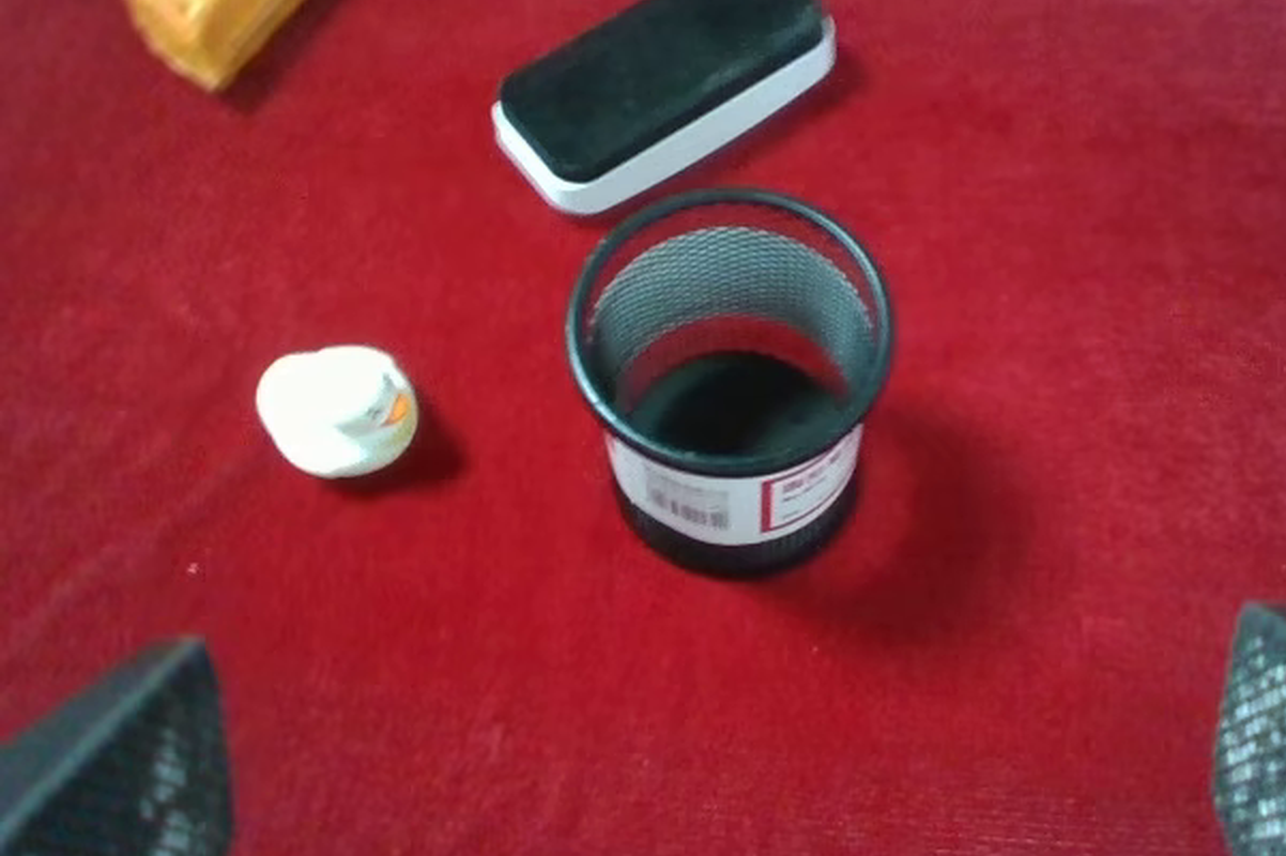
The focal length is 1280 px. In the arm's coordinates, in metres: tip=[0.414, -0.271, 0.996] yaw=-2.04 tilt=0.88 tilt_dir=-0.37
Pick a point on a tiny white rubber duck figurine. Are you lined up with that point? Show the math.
Tiny white rubber duck figurine: at (334, 407)
Spot straight below the gripper: below the image
Offset right in the image ≈ -0.141 m
Offset up in the image ≈ 0.154 m
Image right, in the arm's axes = (cos(yaw), sin(yaw)) = (cos(-2.04), sin(-2.04)) = (-0.452, -0.892)
Image up, in the arm's axes = (-sin(yaw), cos(yaw)) = (0.892, -0.452)
Move = offset right × image right + offset up × image up = -0.141 × (-0.452, -0.892) + 0.154 × (0.892, -0.452) = (0.201, 0.056) m
New position = tip + move = (0.414, -0.271) + (0.201, 0.056) = (0.615, -0.215) m
Length of the move = √(0.201² + 0.056²) = 0.209 m
Lined up (within 0.02 m)? 0.209 ≥ 0.02, so no
